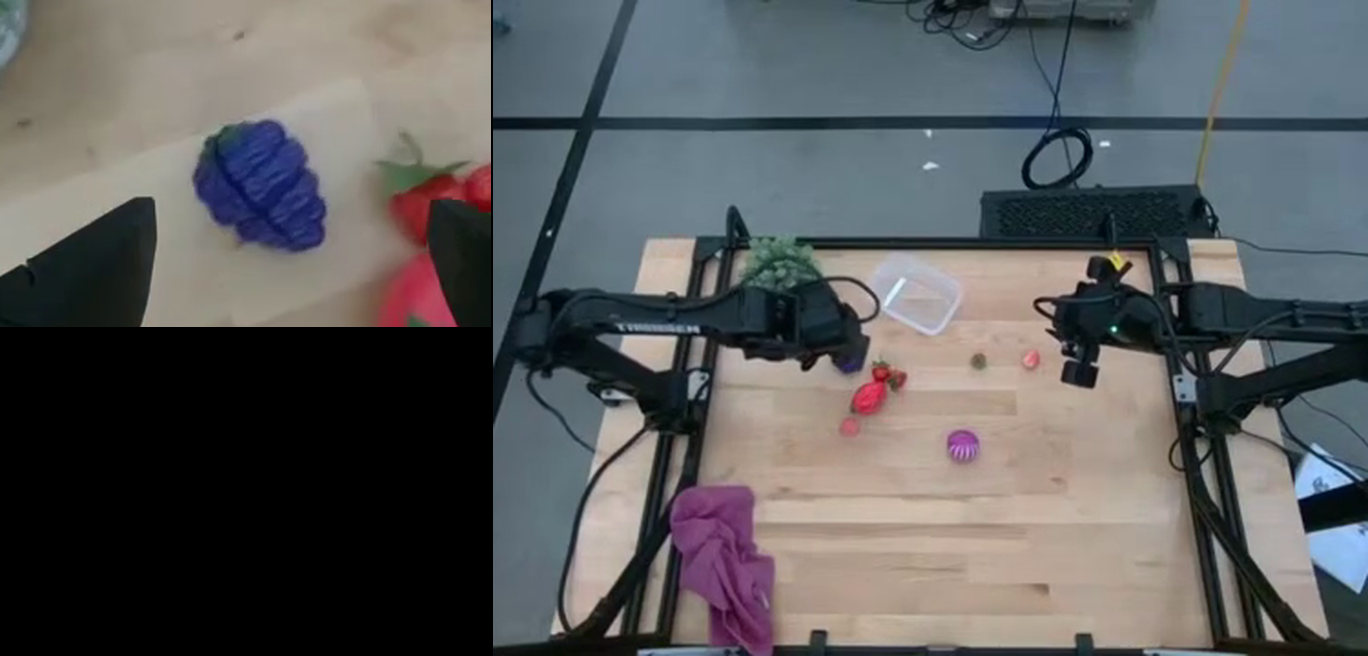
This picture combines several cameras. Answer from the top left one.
Input: Give me the width of the purple grapes near x=261, y=184, please. Answer in a sentence.
Output: I'd say 0.046 metres.
Input: camera to the purple grapes near x=261, y=184 distance pls
Answer in a sentence.
Output: It's about 0.207 metres away.
